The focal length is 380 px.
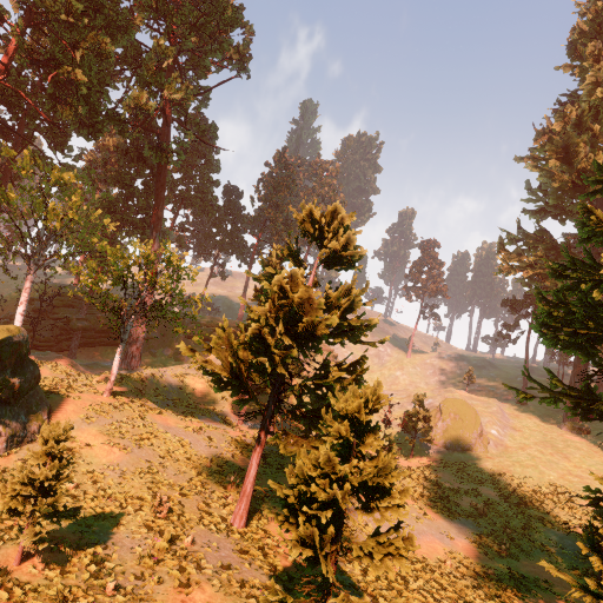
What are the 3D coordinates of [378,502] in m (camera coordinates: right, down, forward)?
(1.61, 4.26, 7.90)

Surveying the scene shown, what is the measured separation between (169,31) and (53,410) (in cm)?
3316

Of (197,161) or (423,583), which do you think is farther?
(197,161)

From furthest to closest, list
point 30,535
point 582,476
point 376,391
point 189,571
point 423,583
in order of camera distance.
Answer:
point 582,476 > point 423,583 > point 189,571 > point 30,535 > point 376,391

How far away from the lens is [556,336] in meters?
15.2

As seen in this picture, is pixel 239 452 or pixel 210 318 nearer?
pixel 239 452

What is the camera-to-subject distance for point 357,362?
15156 mm

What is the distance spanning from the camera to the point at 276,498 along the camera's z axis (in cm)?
1852

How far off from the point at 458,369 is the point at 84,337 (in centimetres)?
6295

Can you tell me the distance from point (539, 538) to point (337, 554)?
871 inches

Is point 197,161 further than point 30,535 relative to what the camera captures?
Yes

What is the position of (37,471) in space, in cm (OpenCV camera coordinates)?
(-1036, 665, 1368)

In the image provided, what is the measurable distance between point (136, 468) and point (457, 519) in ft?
63.4

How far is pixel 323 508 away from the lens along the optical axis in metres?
7.41

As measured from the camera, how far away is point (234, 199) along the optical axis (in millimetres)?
64087

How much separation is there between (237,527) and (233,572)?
3.48 metres

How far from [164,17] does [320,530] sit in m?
41.2

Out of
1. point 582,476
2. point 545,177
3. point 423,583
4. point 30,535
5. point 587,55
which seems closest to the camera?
point 30,535

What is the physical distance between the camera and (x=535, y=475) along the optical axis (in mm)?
32654

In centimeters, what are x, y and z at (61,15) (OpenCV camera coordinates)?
(-1604, -1896, 2506)

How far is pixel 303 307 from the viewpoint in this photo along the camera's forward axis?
1387 cm

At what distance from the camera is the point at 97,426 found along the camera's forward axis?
1770cm

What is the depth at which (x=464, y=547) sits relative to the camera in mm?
20519
